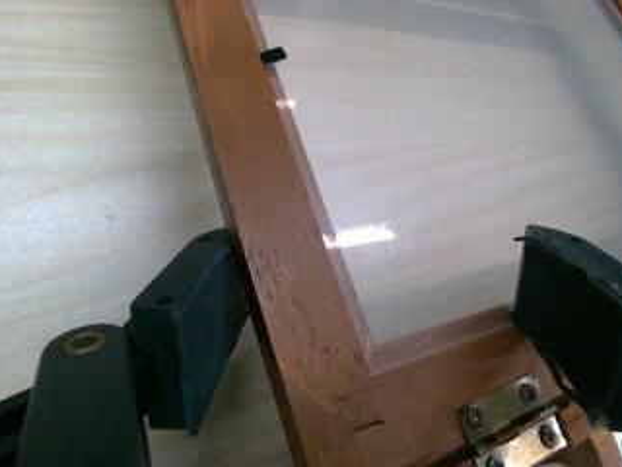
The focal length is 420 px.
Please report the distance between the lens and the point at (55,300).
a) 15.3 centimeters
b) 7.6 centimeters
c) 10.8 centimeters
c
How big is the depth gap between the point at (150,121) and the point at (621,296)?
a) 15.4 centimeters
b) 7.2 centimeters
b
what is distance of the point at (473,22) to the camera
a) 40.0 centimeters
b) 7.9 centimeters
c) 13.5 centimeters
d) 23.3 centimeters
d
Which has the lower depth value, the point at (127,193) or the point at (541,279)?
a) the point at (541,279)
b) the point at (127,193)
a
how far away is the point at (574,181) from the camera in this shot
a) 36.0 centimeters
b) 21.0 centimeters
b
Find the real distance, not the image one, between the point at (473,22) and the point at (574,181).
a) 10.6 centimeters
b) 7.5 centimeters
a
